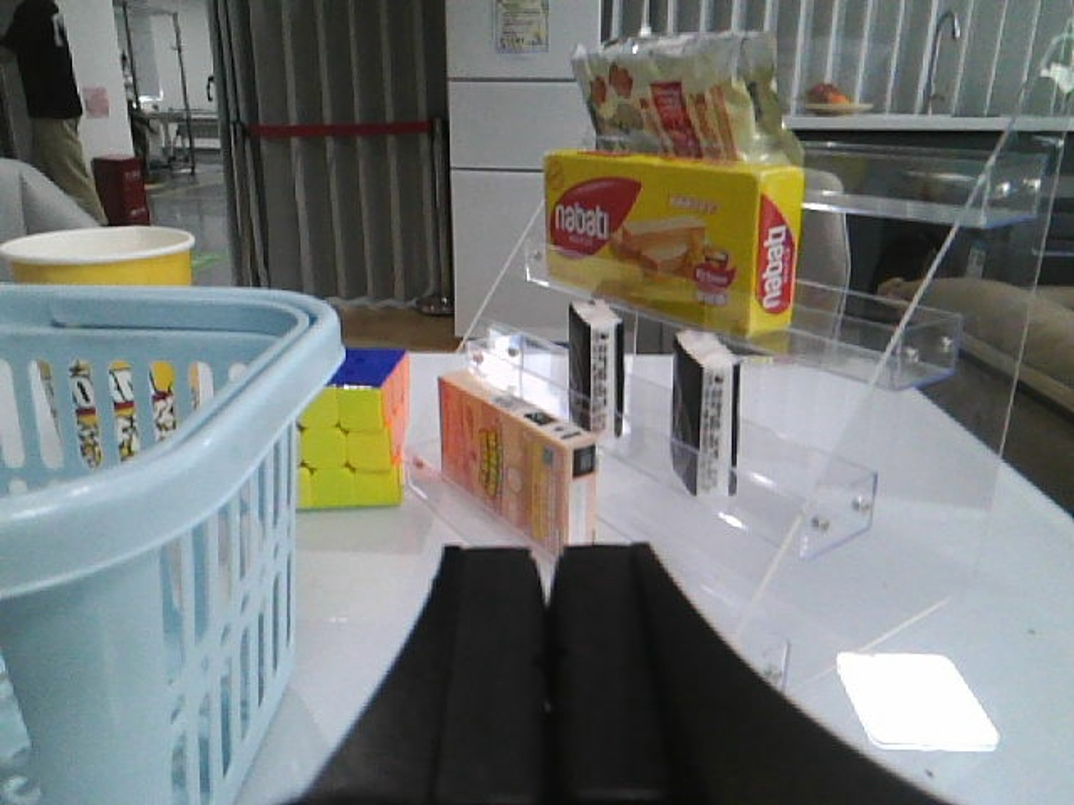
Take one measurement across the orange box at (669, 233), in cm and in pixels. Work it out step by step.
True span ≈ 9.4 cm
Edges: (663, 313), (675, 158)
Apparent span = √((675 - 663)² + (313 - 158)²) = 155 px
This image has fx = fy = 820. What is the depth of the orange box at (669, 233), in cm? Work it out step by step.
Depth = focal length · true span / apparent span = 820 · 9.4 / 155 = 49.7 cm
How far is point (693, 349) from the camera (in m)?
0.433
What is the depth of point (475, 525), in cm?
56.2
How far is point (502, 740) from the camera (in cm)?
7.6
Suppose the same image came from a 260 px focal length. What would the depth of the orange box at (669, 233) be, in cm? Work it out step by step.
Depth = focal length · true span / apparent span = 260 · 9.4 / 155 = 15.8 cm
